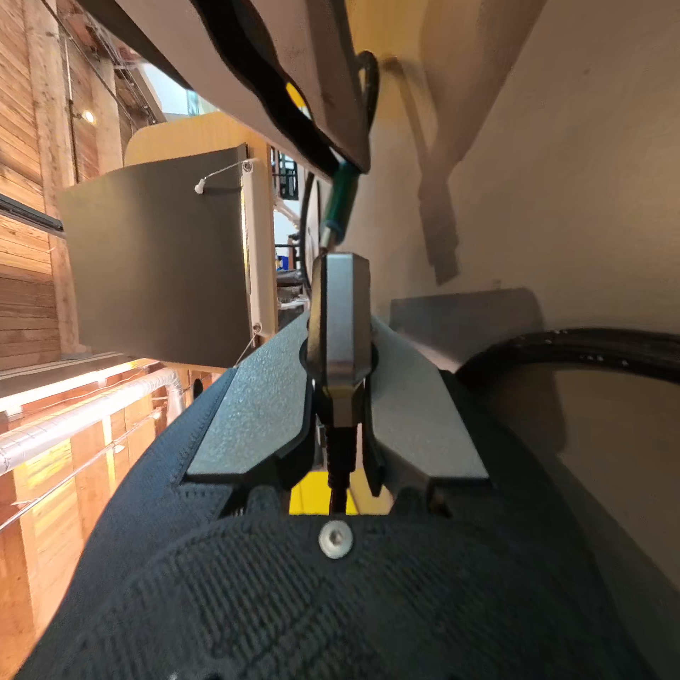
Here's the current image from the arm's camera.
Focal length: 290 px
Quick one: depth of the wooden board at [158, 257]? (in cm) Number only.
43
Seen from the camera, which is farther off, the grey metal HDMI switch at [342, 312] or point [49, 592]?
point [49, 592]
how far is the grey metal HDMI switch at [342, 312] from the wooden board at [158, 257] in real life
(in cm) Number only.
46
